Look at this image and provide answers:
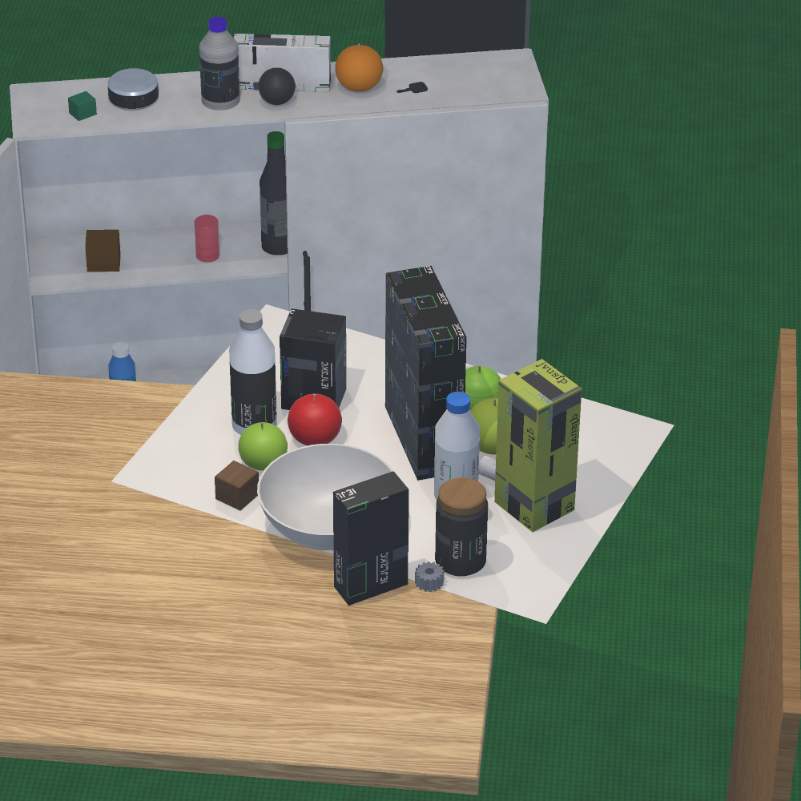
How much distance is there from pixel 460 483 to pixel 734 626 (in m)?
1.311

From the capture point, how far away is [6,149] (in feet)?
15.182

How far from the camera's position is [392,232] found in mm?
4860

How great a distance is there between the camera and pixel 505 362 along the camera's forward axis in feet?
16.647

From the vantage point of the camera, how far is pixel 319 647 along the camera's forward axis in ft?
11.223

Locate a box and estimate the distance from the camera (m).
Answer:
[312, 356], 3.717 m

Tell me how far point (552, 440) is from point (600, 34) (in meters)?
2.795

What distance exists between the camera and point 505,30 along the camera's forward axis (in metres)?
5.697

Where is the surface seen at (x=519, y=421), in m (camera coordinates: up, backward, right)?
(-0.027, -3.511, 0.149)

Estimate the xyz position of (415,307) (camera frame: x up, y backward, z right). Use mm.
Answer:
(119, -3590, 19)

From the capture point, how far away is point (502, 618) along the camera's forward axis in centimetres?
468.3

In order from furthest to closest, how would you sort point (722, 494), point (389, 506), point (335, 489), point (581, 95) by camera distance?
point (581, 95)
point (722, 494)
point (335, 489)
point (389, 506)

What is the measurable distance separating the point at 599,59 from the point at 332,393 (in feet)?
8.207

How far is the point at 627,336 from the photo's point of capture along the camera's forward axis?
17.386 feet

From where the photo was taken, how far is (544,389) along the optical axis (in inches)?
137.63

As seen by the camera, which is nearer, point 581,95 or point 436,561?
point 436,561

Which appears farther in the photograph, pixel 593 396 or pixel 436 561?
pixel 593 396

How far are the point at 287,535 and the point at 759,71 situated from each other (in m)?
2.835
